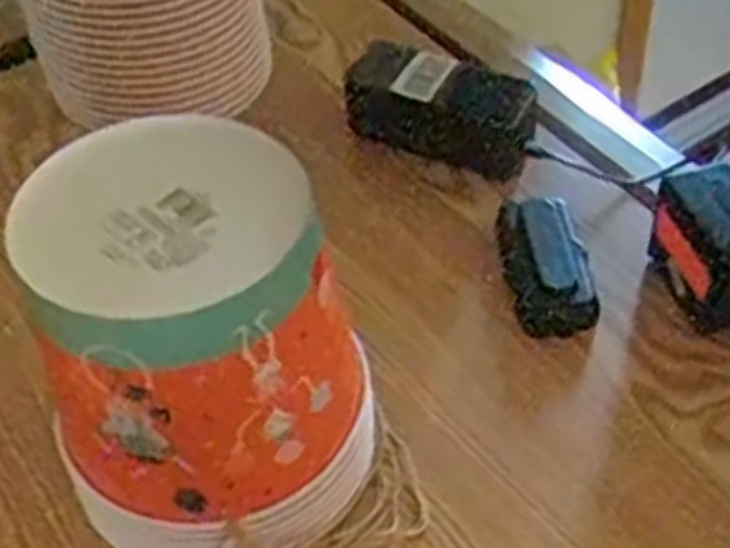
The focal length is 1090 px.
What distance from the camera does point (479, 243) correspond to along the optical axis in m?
0.72

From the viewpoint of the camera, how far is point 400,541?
574mm

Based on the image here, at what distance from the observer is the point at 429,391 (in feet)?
2.11

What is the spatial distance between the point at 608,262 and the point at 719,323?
86 mm

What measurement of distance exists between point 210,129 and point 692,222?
302 millimetres

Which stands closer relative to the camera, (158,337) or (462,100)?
(158,337)

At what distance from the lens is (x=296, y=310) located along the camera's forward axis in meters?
0.50

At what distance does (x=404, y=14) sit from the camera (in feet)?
3.14

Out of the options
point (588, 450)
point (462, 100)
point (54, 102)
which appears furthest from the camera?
point (54, 102)

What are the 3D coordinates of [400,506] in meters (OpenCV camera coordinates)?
(0.019, 0.127, 0.589)

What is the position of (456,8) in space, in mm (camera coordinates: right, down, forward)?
(80, -228, 964)

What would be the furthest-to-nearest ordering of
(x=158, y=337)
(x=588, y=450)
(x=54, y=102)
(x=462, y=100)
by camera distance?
(x=54, y=102)
(x=462, y=100)
(x=588, y=450)
(x=158, y=337)

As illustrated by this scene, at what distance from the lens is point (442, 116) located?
2.518ft

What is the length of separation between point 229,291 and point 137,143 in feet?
0.34

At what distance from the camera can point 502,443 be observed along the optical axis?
24.32 inches

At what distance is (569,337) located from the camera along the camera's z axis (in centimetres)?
66.4

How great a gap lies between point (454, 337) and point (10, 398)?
0.27 m

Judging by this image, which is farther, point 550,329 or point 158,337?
point 550,329

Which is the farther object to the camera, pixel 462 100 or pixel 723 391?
pixel 462 100

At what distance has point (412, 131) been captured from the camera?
0.78 metres

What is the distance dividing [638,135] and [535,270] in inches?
7.23

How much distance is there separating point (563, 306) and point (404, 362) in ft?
0.36

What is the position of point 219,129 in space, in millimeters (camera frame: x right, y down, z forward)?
(-68, -68, 539)
